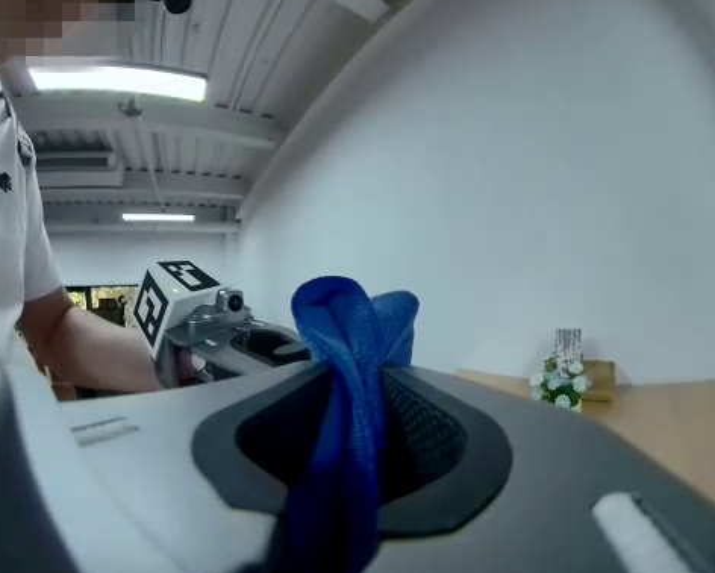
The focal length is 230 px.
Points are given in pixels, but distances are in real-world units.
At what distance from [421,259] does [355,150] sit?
0.851 m

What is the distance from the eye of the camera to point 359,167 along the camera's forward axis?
50.70 inches

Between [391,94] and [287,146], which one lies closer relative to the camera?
[391,94]

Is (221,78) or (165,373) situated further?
(221,78)

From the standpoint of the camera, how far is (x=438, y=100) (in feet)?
2.666

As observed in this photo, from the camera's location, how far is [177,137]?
195.5 centimetres

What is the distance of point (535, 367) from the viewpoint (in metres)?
0.695

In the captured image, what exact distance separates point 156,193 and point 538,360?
4.577 metres

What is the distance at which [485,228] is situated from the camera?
787mm

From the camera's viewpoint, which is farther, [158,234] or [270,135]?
[158,234]

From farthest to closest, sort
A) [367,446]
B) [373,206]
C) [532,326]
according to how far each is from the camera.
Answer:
1. [373,206]
2. [532,326]
3. [367,446]

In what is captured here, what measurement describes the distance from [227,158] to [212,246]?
2.301m

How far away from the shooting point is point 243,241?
12.454 ft

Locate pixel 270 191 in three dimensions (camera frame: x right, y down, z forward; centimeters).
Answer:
(-106.7, -112.8, 250.5)

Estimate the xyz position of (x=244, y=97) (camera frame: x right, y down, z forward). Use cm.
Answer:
(-111.7, -179.6, 162.1)

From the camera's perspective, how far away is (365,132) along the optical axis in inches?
47.33

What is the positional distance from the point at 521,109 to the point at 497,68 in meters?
0.227

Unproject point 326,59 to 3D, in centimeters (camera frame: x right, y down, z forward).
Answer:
(-24.4, -174.0, 124.7)

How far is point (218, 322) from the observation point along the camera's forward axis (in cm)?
19.5

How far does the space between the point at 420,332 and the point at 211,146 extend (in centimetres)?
320.9

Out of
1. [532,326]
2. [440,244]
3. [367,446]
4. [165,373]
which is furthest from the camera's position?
[440,244]

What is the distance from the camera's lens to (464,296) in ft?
2.946

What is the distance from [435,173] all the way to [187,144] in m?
3.097
